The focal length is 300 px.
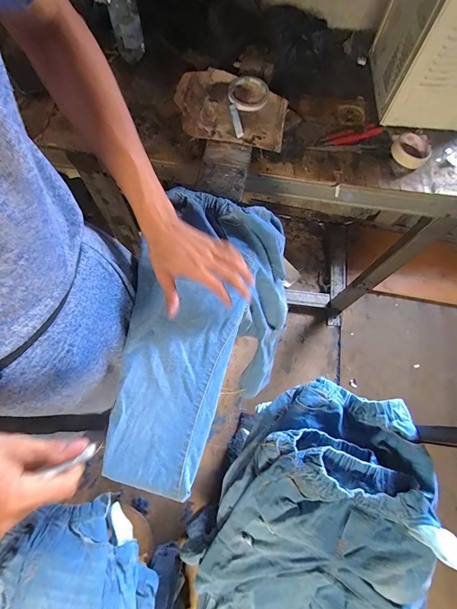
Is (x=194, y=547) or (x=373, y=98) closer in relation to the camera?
(x=373, y=98)

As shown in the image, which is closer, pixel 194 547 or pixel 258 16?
pixel 258 16

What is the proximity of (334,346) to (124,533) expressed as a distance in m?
1.04

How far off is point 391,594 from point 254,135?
1017 millimetres

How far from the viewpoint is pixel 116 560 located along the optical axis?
741 millimetres

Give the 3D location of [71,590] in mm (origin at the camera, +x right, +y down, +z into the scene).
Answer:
(-359, 655, 689)

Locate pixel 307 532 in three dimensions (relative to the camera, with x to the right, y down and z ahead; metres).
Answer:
(0.180, 0.517, 0.685)

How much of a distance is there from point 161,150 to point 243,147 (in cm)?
19.8

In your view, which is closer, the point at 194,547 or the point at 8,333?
the point at 8,333

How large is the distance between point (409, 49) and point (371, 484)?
86.9 centimetres

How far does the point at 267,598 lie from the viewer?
2.670ft

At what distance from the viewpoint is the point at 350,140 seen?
0.67 meters

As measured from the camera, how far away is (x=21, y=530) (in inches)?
31.65

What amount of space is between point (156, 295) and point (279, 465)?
1.673 ft

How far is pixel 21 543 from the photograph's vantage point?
0.77 meters

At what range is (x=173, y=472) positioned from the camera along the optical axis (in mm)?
431

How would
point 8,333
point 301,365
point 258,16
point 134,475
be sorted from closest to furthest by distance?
point 8,333
point 134,475
point 258,16
point 301,365

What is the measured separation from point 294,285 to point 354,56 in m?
0.88

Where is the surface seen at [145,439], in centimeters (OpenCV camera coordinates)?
(-12.2, 20.0, 44.7)

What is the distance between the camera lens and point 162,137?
676 mm

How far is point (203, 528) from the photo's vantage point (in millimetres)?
1141

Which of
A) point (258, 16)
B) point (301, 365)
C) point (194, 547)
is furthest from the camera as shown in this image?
point (301, 365)

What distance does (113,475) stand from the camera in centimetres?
43.1
